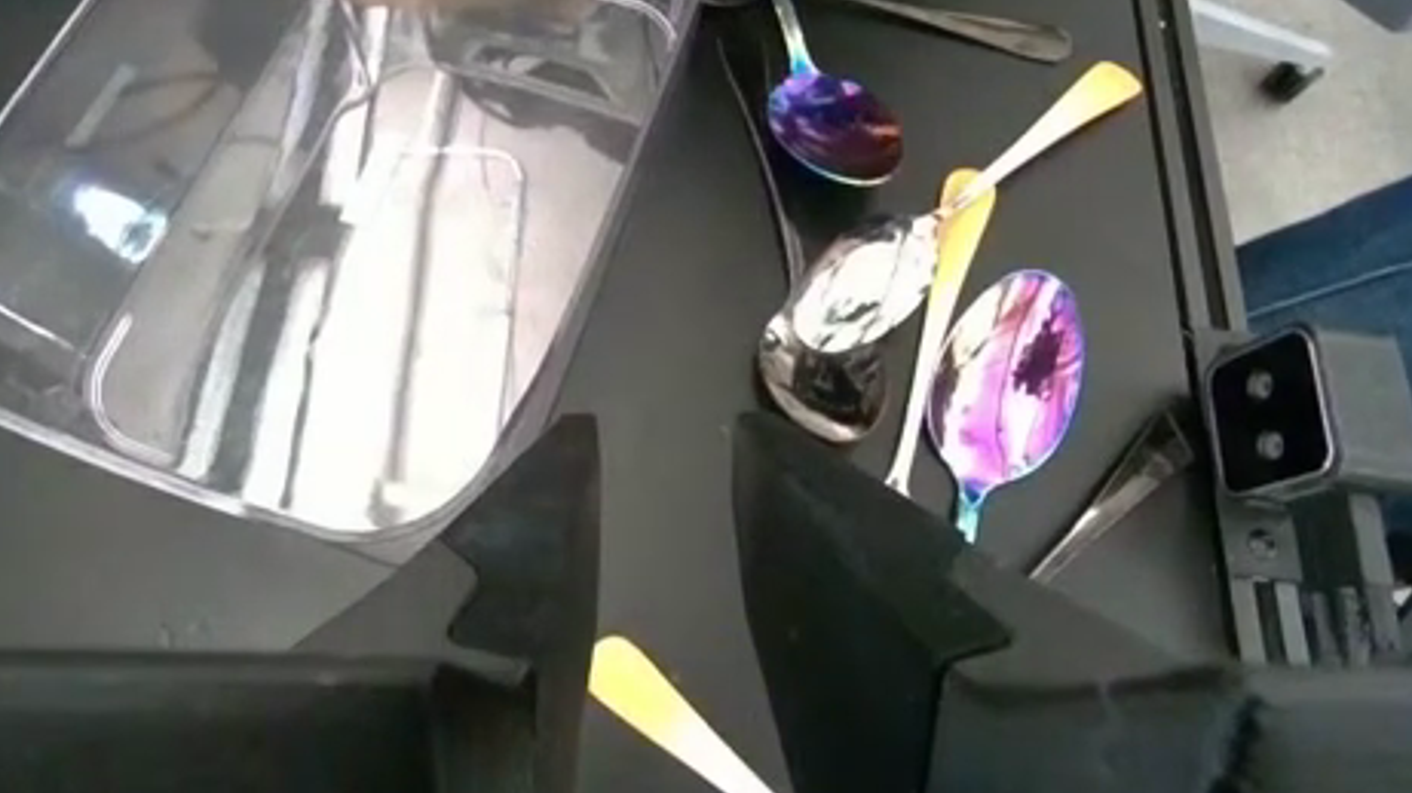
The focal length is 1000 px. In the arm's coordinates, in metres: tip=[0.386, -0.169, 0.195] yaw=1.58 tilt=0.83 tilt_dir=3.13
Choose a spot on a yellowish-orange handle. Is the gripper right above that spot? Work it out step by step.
Yellowish-orange handle: at (653, 714)
Spot straight below the gripper: (589, 671)
Error right in the image ≈ 0.019 m
Error up in the image ≈ -0.012 m
Image right, in the arm's axes = (cos(yaw), sin(yaw)) = (cos(1.58), sin(1.58)) = (-0.009, 1.000)
Image up, in the arm's axes = (-sin(yaw), cos(yaw)) = (-1.000, -0.009)
Move = error right × image right + error up × image up = 0.019 × (-0.009, 1.000) + (-0.012) × (-1.000, -0.009) = (0.012, 0.019) m
New position = tip + move = (0.386, -0.169) + (0.012, 0.019) = (0.398, -0.150) m
Length of the move = √(0.012² + 0.019²) = 0.022 m
Lined up (within 0.02 m)? 0.022 ≥ 0.02, so no
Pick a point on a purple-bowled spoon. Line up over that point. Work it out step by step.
Purple-bowled spoon: at (1006, 368)
Spot straight below the gripper: (589, 671)
Error right in the image ≈ 0.129 m
Error up in the image ≈ 0.084 m
Image right, in the arm's axes = (cos(yaw), sin(yaw)) = (cos(1.58), sin(1.58)) = (-0.009, 1.000)
Image up, in the arm's axes = (-sin(yaw), cos(yaw)) = (-1.000, -0.009)
Move = error right × image right + error up × image up = 0.129 × (-0.009, 1.000) + 0.084 × (-1.000, -0.009) = (-0.085, 0.128) m
New position = tip + move = (0.386, -0.169) + (-0.085, 0.128) = (0.301, -0.041) m
Length of the move = √((-0.085)² + 0.128²) = 0.154 m
Already lined up (within 0.02 m)? 0.154 ≥ 0.02, so no
